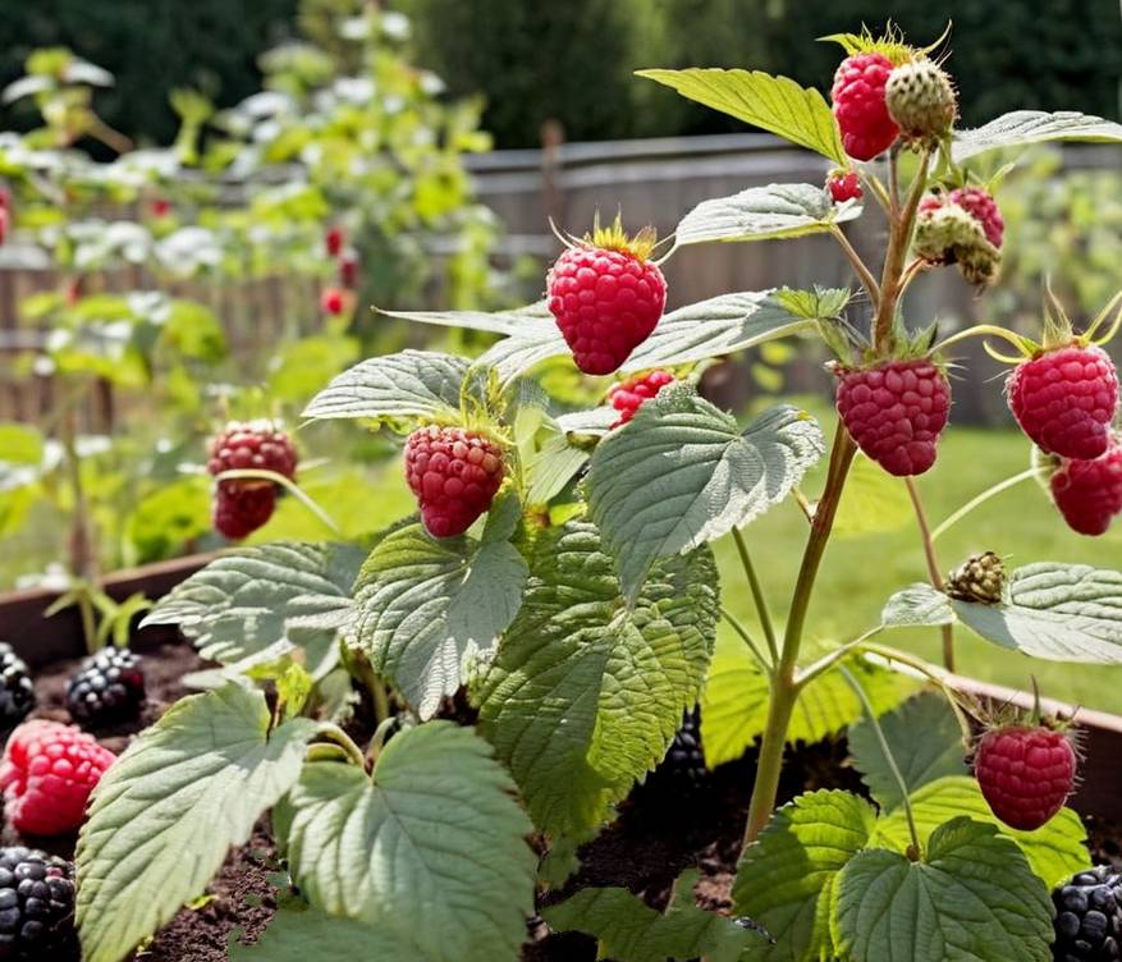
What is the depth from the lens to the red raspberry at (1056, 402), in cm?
22.3
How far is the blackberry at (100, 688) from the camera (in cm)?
42.5
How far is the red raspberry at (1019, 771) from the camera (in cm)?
25.0
